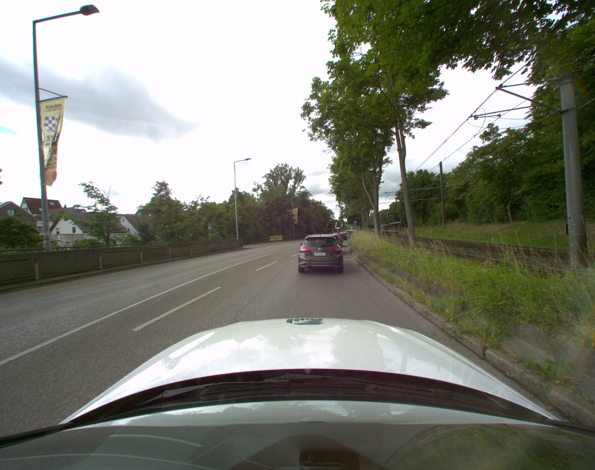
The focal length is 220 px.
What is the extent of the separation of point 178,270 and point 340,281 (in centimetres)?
728

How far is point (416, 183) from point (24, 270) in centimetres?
5213

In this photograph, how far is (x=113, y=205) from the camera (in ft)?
60.7

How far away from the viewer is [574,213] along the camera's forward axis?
26.1 feet

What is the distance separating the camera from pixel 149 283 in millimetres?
7045

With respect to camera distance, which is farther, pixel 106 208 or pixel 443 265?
pixel 106 208

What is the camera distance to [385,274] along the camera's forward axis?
7018mm

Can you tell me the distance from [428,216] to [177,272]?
48.7 m

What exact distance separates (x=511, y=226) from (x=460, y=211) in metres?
14.2

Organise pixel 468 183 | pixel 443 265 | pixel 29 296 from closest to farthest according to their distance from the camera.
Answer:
pixel 443 265 < pixel 29 296 < pixel 468 183

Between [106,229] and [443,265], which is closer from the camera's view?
[443,265]

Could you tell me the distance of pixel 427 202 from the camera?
147 ft

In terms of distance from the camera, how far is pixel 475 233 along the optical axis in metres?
23.2

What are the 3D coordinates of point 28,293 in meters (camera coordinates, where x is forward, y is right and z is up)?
(6.22, -7.63, -1.64)

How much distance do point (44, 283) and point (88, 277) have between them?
1.39 metres

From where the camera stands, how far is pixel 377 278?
7.34 meters

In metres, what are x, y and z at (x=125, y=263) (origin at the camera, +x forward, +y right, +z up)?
(10.70, -8.44, -1.42)

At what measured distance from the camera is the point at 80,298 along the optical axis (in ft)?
18.2

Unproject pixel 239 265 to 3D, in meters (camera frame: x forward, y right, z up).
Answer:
(11.08, -3.10, -1.58)

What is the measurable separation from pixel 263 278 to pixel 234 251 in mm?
13492

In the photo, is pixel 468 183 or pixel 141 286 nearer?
pixel 141 286

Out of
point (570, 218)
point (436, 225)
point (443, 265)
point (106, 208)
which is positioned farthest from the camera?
point (436, 225)

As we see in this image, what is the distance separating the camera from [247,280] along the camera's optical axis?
7.49 metres
